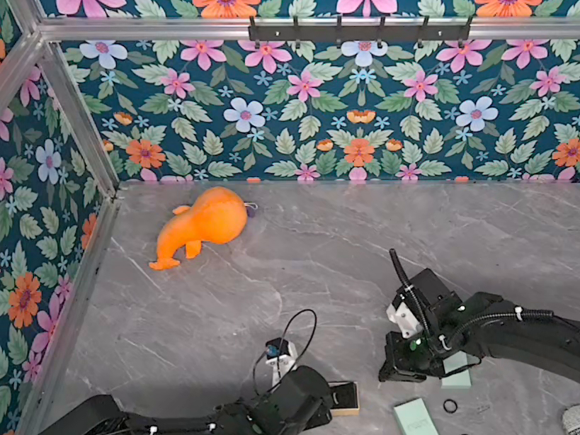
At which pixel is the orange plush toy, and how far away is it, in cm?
(219, 215), 108.3 cm
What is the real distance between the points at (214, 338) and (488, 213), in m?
0.657
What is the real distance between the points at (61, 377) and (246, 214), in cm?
46.2
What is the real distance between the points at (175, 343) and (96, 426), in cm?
52.3
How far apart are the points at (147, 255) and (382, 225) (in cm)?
51.0
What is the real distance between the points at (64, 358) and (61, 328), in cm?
9.7
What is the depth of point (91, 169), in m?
1.196
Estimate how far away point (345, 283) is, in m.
1.046
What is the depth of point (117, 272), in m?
1.081
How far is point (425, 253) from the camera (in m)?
1.101
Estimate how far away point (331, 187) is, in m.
1.224
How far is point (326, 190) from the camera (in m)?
1.222
